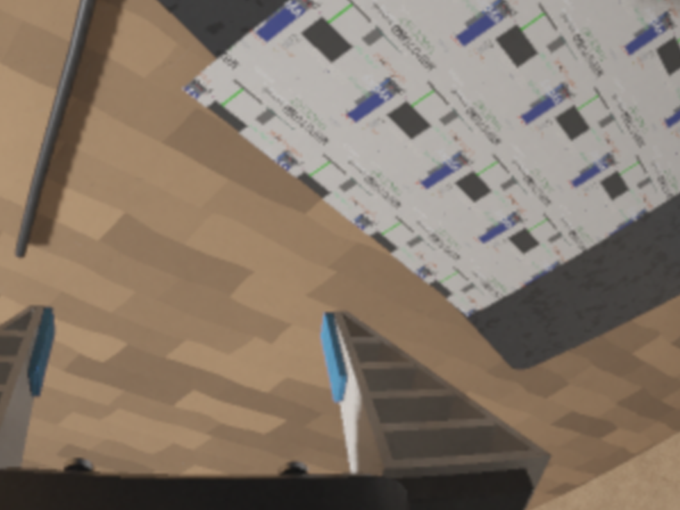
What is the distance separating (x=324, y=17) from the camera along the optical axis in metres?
0.249

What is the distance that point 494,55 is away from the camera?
0.272m

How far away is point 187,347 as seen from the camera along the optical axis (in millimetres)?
394

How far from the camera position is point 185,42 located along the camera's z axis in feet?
0.822

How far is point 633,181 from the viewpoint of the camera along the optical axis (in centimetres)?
33.7

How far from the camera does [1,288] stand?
338mm
